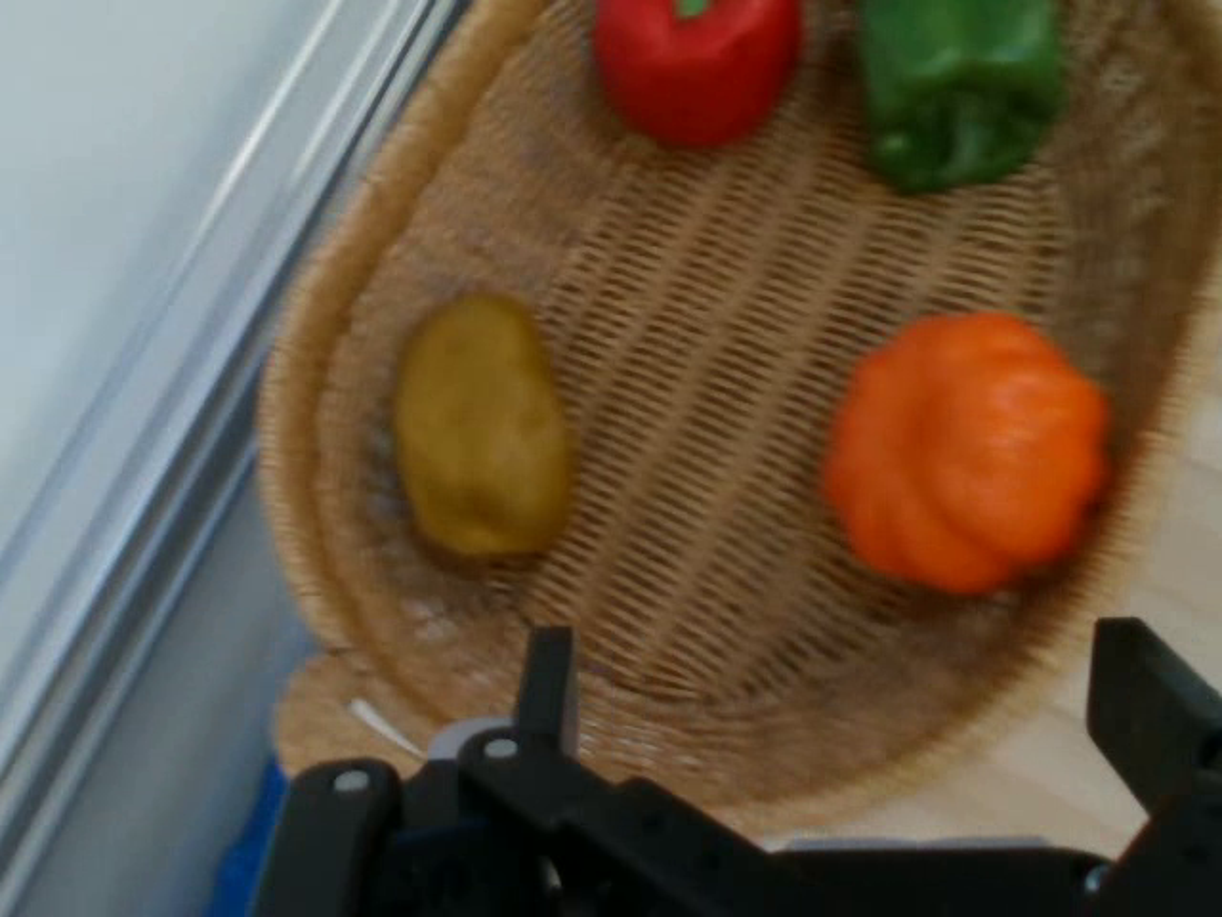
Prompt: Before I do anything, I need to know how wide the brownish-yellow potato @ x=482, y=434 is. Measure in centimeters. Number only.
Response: 5.4

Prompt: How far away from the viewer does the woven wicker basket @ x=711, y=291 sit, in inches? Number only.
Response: 16.8

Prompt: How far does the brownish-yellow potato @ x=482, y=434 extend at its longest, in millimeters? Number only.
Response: 87

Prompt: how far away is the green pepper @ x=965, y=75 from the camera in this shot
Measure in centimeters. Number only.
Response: 37.3

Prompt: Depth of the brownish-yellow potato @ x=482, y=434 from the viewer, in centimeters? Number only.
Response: 36.3

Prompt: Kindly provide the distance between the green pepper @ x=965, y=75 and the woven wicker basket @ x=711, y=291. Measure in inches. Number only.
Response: 4.4

